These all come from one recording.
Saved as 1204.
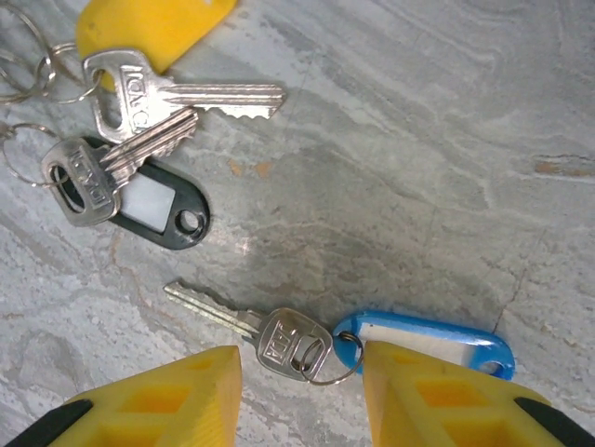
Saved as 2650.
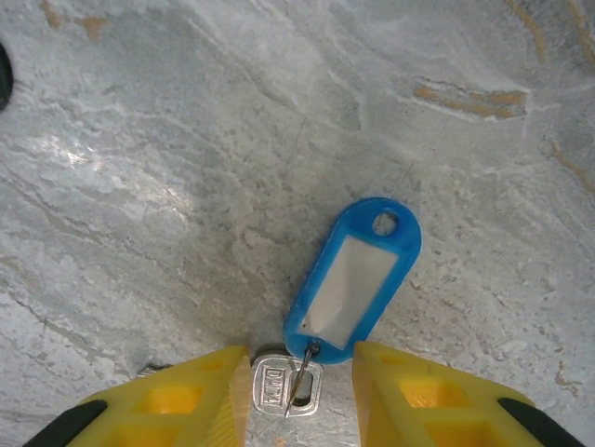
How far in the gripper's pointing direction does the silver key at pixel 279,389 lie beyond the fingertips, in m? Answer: 0.006
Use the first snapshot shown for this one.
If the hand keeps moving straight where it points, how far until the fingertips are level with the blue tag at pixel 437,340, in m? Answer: 0.007
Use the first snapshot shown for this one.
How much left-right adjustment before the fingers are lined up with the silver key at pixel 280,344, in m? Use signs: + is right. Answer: -0.007
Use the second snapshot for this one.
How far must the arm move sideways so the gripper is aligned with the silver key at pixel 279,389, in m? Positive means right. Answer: -0.007
